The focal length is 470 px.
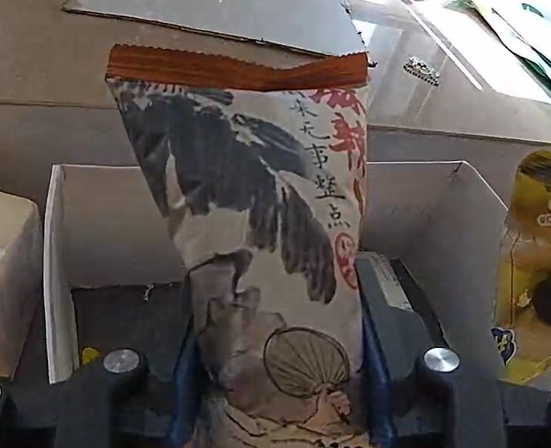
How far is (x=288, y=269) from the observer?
87mm

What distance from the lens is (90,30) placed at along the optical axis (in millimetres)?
326

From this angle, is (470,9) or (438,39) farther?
(470,9)

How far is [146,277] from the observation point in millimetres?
322

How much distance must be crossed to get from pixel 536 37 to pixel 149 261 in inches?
23.66

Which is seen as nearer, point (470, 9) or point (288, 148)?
point (288, 148)

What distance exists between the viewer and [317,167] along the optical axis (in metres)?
0.09

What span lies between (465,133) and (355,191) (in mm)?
317

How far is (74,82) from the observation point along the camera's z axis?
0.922 feet

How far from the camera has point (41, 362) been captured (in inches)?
10.65

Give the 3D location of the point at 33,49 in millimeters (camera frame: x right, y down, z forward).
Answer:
(-178, -121, 292)

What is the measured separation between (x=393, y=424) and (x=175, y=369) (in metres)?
0.04

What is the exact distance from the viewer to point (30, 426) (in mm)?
66

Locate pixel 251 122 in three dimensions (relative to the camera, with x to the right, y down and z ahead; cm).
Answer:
(-0.5, -2.0, 8.9)

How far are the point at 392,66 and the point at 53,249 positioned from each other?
0.34m

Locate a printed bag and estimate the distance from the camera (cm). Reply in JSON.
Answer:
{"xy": [268, 271], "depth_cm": 8.7}

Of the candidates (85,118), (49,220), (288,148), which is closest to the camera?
(288,148)

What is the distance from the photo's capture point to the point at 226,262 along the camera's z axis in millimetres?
87
